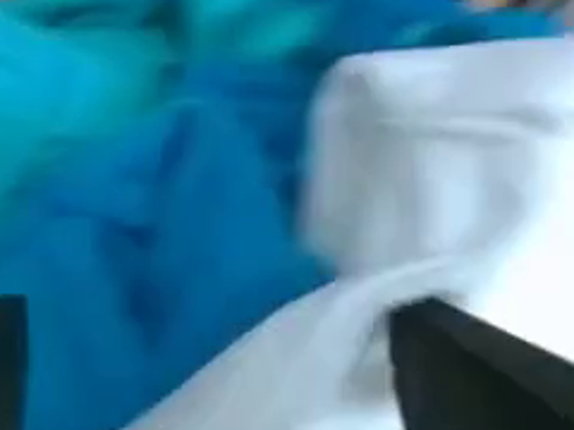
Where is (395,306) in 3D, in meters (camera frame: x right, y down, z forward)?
(0.015, 0.013, 0.113)

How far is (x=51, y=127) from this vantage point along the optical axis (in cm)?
16.1

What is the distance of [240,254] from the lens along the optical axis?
0.136 metres

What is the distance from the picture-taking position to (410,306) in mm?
107

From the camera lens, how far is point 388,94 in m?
0.138

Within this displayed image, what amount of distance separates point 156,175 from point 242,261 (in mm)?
26

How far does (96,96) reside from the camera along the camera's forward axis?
16.8cm

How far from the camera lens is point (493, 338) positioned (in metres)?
0.094

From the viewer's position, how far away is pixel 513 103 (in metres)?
0.139

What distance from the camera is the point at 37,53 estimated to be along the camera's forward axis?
16.0 centimetres

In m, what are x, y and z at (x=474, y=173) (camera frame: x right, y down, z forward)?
(0.030, -0.007, 0.135)

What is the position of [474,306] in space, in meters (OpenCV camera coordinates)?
(0.028, 0.014, 0.127)

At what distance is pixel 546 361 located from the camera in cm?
8.9
